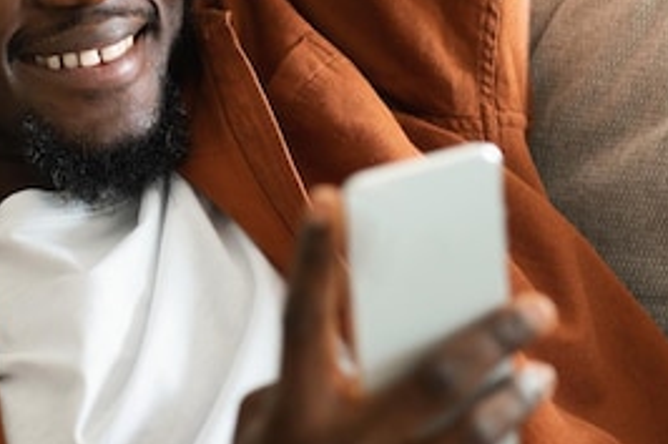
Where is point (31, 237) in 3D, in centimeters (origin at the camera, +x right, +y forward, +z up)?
(-19, 145, -1)

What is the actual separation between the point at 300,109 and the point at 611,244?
231 mm

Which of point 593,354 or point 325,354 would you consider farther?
point 593,354

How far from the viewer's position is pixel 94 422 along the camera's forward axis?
1365 millimetres

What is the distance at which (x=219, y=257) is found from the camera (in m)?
1.42

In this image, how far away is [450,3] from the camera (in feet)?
4.85

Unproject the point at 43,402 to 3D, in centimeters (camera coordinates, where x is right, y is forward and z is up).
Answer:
(-18, 139, -11)

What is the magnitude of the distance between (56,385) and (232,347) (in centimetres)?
11

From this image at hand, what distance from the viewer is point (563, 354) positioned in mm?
1400

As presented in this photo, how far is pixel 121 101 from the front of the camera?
4.63 ft

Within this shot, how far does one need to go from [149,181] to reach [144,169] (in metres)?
0.02

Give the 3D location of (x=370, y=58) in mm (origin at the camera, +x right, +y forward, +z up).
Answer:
(24, 1491, 108)

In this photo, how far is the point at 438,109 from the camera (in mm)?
1488

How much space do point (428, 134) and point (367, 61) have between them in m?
0.06

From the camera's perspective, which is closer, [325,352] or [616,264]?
[325,352]

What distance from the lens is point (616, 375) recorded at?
142 cm

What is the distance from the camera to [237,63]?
1.46 meters

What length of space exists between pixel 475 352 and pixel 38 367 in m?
0.54

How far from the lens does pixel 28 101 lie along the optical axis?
1.42 meters

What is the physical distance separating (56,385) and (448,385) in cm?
53

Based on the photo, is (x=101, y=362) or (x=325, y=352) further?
(x=101, y=362)
